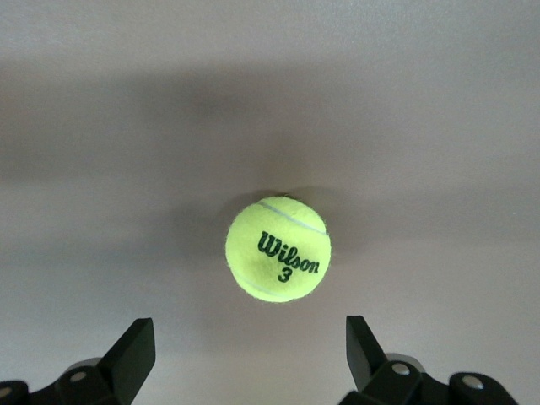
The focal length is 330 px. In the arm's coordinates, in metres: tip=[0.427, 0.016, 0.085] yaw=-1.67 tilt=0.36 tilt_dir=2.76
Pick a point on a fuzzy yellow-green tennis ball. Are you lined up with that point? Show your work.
Fuzzy yellow-green tennis ball: at (278, 249)
Where the gripper would land: (259, 276)
Gap right in the picture ≈ 0.011 m
Gap up in the picture ≈ 0.017 m
Picture right, in the arm's axes = (cos(yaw), sin(yaw)) = (cos(-1.67), sin(-1.67)) = (-0.099, -0.995)
Picture up, in the arm's axes = (-sin(yaw), cos(yaw)) = (0.995, -0.099)
Move = gap right · picture right + gap up · picture up = 0.011 · (-0.099, -0.995) + 0.017 · (0.995, -0.099) = (0.016, -0.013) m
New position = tip + move = (0.427, 0.016) + (0.016, -0.013) = (0.443, 0.003) m
Distance to move = √(0.016² + (-0.013)²) = 0.021 m
Lined up (within 0.02 m)? 0.021 ≥ 0.02, so no
